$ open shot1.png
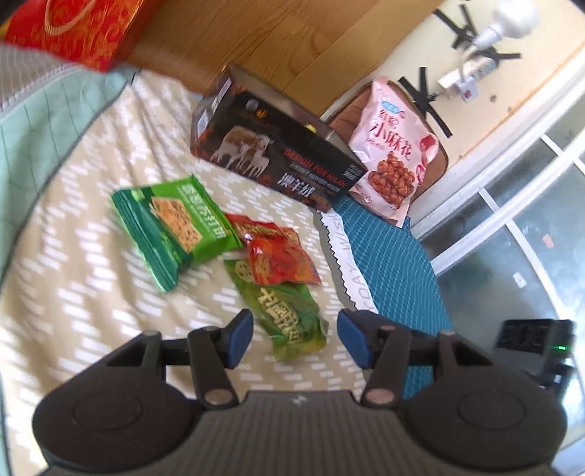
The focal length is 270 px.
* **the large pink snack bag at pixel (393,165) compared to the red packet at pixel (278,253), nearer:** The red packet.
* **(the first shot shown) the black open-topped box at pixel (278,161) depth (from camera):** 28.1 centimeters.
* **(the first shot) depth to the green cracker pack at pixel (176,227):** 15.1 centimeters.
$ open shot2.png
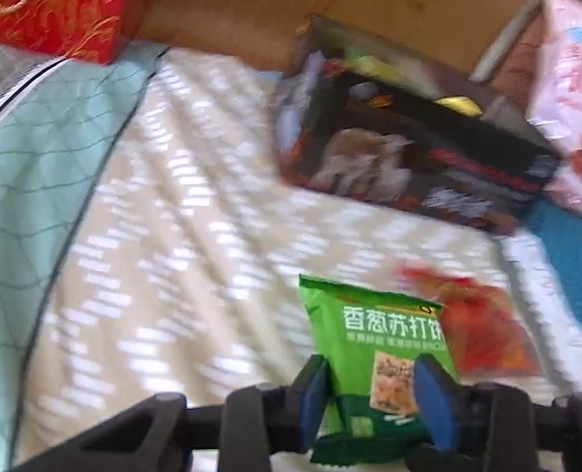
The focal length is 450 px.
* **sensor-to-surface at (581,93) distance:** 37.4 centimeters.
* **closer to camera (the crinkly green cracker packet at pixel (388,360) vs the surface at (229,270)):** The crinkly green cracker packet at pixel (388,360).
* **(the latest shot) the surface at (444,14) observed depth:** 41.7 centimeters.
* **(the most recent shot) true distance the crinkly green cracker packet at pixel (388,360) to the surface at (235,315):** 7.2 centimeters.
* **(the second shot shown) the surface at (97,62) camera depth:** 33.0 centimeters.
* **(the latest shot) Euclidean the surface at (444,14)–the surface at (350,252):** 31.8 centimeters.
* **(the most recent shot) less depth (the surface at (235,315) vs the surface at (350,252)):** The surface at (235,315).
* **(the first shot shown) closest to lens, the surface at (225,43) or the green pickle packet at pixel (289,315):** The green pickle packet at pixel (289,315).
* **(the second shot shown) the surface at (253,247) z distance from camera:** 22.3 centimeters.
